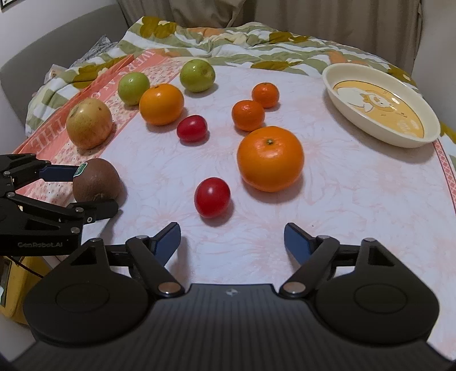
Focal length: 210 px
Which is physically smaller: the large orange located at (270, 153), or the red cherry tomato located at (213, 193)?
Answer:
The red cherry tomato.
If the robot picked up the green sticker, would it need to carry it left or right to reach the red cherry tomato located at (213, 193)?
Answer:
Right.
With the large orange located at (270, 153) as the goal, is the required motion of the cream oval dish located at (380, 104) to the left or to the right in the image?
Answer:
Left.
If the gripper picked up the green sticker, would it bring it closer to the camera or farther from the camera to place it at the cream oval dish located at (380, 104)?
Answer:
Farther.
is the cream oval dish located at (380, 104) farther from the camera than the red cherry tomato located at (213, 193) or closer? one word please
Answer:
Farther.
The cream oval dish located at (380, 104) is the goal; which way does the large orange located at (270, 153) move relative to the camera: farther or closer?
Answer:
Farther.
